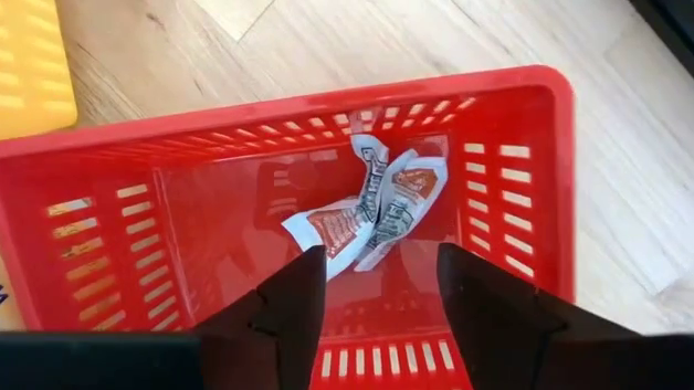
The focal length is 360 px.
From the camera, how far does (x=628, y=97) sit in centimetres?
13.8

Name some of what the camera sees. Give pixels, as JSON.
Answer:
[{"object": "red slotted tray", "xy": [135, 150]}]

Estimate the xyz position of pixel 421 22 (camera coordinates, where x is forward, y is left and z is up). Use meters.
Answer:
(0.138, -0.029, 0.067)

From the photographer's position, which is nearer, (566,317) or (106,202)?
(566,317)

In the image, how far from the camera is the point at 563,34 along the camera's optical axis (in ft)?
0.445

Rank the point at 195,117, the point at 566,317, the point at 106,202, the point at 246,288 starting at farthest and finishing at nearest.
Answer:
1. the point at 246,288
2. the point at 106,202
3. the point at 195,117
4. the point at 566,317

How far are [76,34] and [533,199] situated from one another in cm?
17.9

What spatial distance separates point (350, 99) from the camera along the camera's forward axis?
8.6 centimetres

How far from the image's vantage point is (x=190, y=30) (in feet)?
0.466

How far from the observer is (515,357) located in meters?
0.066

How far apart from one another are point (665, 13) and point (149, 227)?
210 mm

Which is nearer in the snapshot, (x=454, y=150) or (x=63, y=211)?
(x=63, y=211)

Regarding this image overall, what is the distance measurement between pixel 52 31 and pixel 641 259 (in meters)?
0.250

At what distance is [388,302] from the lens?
15.4cm

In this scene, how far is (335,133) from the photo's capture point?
125mm

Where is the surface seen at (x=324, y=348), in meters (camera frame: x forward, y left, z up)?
(0.155, 0.010, -0.067)

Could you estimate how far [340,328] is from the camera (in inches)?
6.15
